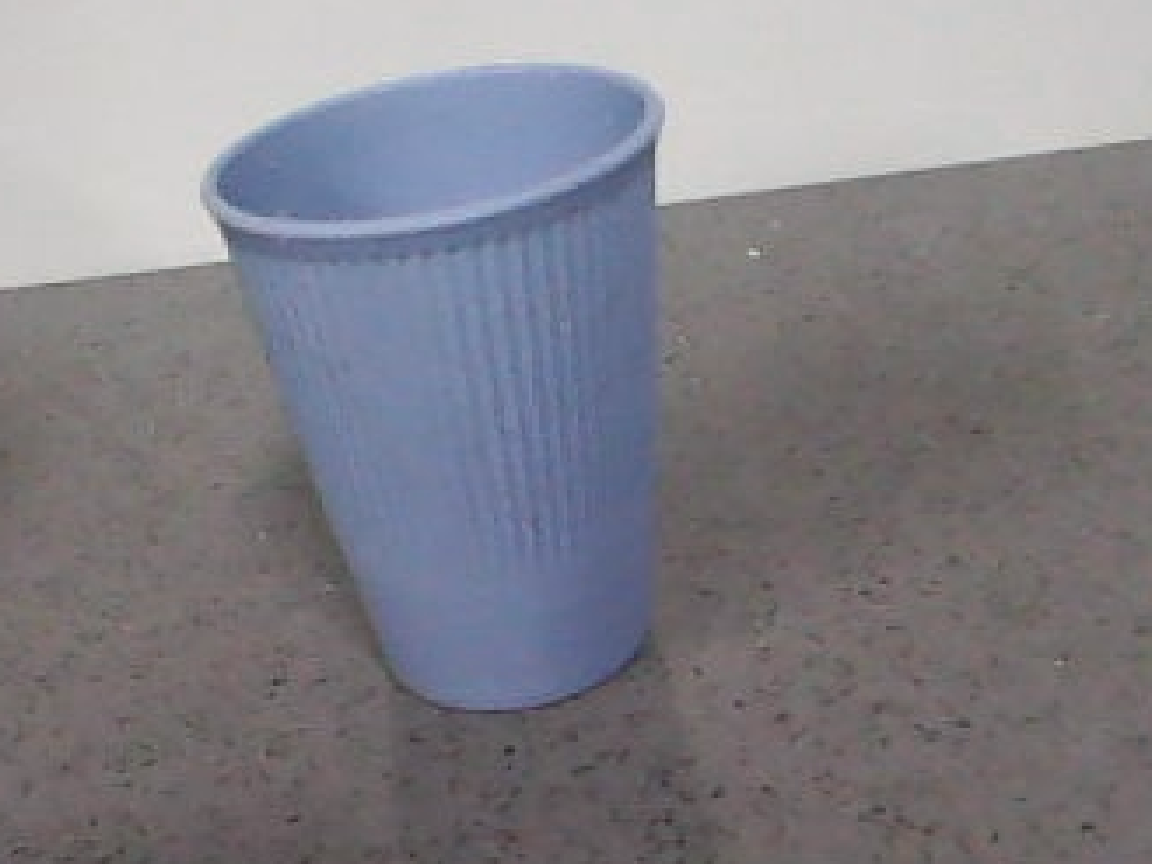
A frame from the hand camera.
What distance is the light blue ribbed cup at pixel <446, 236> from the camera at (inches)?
around 10.5 in
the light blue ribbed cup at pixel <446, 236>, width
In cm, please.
around 6.7 cm
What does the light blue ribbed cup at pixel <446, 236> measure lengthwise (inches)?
around 4.7 in
